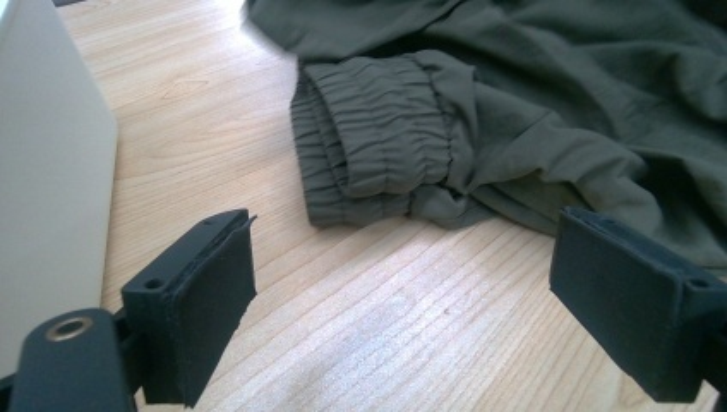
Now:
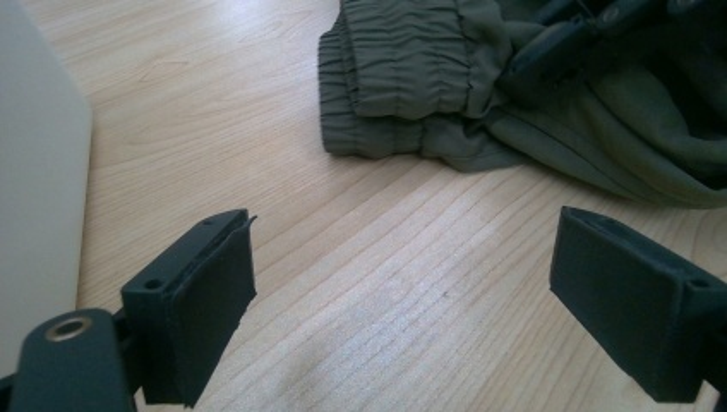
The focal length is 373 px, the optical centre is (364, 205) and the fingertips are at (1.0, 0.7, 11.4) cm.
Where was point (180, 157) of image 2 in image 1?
[199, 171]
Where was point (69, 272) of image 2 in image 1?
[92, 274]
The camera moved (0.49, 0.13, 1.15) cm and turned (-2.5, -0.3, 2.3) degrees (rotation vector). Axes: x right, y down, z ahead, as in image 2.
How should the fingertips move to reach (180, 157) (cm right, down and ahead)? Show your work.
In image 1: (199, 171)
Lens distortion: small
With the camera's turn undone = (199, 171) rotated by (2.5, 0.3, -2.3) degrees = (199, 161)
Disparity in x = 199 − 180 = 19 px
Pixels from centre = 199 − 364 = -165 px
Depth = (focal length × move right − pixels from centre × move ahead) / disparity = (373 × 0.49 − (-165) × 1.15) / 19 = (182.77 − (-189.75)) / 19 = 372.52 / 19 = 19.6 cm
Right of the camera = (x − centre x) × depth / focal length = (180 − 364) × 19.6 / 373 = -9.7 cm
Down from the camera = (y − centre y) × depth / focal length = (157 − 205) × 19.6 / 373 = -2.5 cm
Offset = (right, down, depth) − fingertips = (-9.7, -2.5, 19.6) − (1.0, 0.7, 11.4) = (-10.7, -3.2, 8.2) cm
Between the fingers? no
